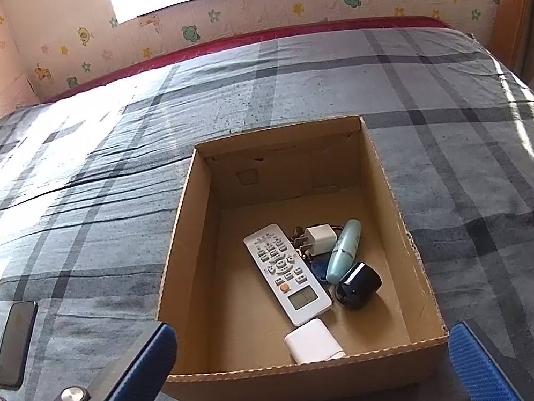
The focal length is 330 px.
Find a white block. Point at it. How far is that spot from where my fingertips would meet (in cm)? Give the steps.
Where the fingertips would meet: pixel (309, 314), depth: about 13.1 cm
White block: pixel (312, 341), depth: about 30.3 cm
Forward = object depth - fingertip depth = 30.3 - 13.1 = 17.2 cm
Right of the fingertips: about 0.3 cm
Down from the fingertips: about 7.2 cm
Total distance = sqrt(forward^2 + right^2 + down^2) = sqrt(17.2^2 + 0.3^2 + 7.2^2) = 18.6 cm
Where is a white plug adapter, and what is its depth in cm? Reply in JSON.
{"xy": [320, 238], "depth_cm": 37.7}
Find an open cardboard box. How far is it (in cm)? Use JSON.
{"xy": [195, 227], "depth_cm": 34.1}
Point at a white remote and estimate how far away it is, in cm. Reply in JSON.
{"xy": [286, 274], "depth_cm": 36.4}
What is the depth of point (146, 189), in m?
0.545
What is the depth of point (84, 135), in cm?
74.5
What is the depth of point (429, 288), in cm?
23.1
